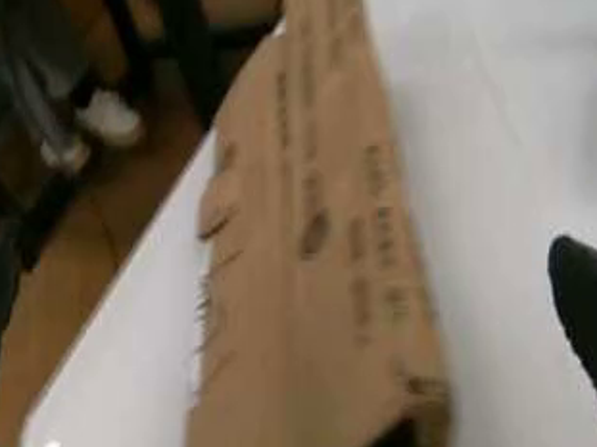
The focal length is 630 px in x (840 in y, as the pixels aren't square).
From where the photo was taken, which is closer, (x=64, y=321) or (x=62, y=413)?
(x=62, y=413)

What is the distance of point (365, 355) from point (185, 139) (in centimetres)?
182.3

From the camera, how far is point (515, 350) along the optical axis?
207mm

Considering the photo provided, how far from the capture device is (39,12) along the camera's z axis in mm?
1603

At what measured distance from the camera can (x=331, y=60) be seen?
0.21 m

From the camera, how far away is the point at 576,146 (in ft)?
0.82

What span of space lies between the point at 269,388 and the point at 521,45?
0.18 m

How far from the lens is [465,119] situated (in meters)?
0.28

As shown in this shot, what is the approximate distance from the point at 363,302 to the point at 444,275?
0.10 m

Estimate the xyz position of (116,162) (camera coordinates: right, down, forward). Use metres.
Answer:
(-0.588, -0.151, 1.957)

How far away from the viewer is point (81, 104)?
1.77m

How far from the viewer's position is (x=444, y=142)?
0.28 meters

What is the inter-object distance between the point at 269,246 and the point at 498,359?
0.266ft

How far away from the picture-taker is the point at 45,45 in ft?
5.32

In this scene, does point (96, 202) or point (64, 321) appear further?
point (96, 202)

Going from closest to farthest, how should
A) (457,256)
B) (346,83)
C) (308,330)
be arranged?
(308,330), (346,83), (457,256)

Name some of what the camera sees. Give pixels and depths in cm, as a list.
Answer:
- folded brown cardboard [321,298]: 15.5 cm

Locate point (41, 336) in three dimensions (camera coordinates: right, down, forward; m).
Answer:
(-0.676, 0.223, 1.563)
